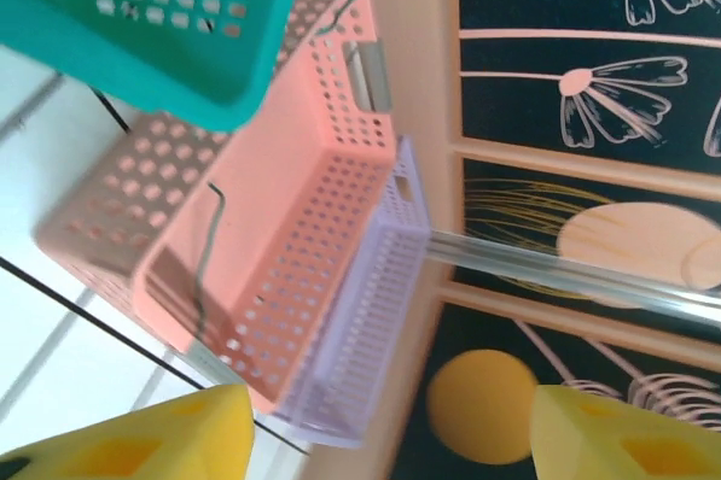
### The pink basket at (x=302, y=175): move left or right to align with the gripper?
right

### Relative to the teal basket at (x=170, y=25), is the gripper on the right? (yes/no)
yes

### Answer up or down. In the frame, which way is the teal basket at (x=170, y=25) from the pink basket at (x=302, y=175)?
up

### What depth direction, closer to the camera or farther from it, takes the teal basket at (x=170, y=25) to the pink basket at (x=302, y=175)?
farther

